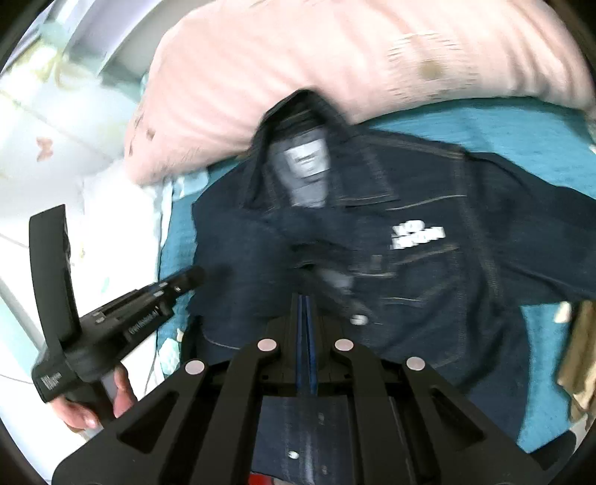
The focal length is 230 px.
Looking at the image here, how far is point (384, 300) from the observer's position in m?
0.248

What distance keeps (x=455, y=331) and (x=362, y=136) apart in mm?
270

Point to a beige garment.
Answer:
(581, 354)

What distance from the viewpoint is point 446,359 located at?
193 millimetres

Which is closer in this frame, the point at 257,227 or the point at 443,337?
the point at 443,337

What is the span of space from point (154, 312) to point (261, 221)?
0.658ft

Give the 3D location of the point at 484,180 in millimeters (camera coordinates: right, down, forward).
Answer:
(252, -88, 217)

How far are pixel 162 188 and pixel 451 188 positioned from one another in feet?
1.882

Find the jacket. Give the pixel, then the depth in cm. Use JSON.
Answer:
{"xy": [484, 298], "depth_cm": 18.9}

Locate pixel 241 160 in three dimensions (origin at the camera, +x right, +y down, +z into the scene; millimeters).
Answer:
(-99, -162, 400)

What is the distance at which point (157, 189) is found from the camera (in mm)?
468

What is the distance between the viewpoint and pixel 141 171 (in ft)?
1.240

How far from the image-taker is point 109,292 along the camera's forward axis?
19.54 inches

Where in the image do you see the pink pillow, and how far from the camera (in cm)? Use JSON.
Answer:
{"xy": [335, 75], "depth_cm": 24.1}

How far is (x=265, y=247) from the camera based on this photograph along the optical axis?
33.2cm

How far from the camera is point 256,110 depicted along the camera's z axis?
0.291m

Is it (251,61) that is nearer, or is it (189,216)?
(251,61)

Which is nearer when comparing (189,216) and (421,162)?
(421,162)

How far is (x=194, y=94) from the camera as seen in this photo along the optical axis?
0.295 m

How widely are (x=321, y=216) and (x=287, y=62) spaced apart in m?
0.226
